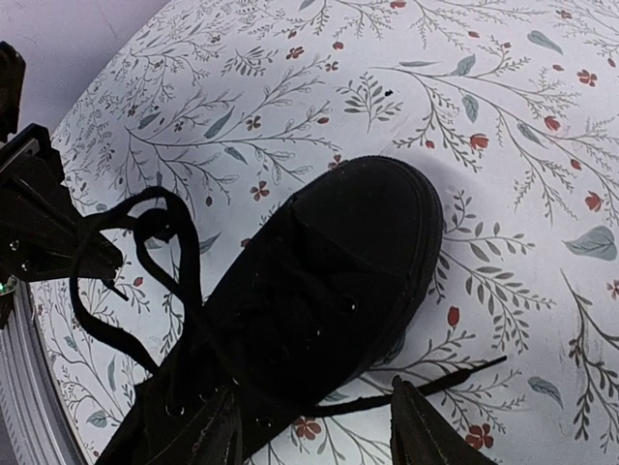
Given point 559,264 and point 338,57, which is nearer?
point 559,264

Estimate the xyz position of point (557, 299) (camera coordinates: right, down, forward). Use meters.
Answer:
(0.122, 0.034, 0.130)

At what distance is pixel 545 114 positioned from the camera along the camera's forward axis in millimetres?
162

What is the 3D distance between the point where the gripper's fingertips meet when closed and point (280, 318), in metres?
0.039

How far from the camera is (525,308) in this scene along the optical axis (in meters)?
0.135

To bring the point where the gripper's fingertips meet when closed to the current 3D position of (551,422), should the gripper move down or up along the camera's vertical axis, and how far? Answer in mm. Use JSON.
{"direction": "down", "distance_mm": 39}

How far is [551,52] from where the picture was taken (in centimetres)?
17.3

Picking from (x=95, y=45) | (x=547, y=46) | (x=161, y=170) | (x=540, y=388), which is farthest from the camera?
(x=95, y=45)

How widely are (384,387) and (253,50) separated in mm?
298

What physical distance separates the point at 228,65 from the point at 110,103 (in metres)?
0.208

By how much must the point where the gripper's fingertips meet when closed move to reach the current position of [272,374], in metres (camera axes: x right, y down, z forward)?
(-0.016, 0.004, 0.027)

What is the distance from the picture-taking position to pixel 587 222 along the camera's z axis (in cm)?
13.4

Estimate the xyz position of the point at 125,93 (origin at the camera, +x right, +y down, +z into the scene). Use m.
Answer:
(-0.243, -0.179, 0.359)

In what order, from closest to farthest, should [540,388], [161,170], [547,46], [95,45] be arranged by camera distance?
[540,388] → [547,46] → [161,170] → [95,45]

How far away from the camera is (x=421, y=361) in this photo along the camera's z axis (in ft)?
0.477

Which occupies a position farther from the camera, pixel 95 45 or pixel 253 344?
pixel 95 45

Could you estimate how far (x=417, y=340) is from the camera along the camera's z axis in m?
0.150

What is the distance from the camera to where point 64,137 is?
403 millimetres

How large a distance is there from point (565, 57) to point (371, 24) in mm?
160

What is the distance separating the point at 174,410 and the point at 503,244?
0.564 ft

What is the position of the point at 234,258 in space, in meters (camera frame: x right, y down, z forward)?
(-0.048, 0.017, 0.204)

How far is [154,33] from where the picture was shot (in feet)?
1.346

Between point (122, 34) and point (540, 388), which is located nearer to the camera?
point (540, 388)

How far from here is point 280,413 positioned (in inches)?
4.84

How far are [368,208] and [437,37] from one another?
174 mm

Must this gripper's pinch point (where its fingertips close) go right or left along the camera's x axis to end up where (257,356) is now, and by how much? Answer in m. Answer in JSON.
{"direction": "left", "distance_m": 0.022}

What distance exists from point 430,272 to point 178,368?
0.116 m
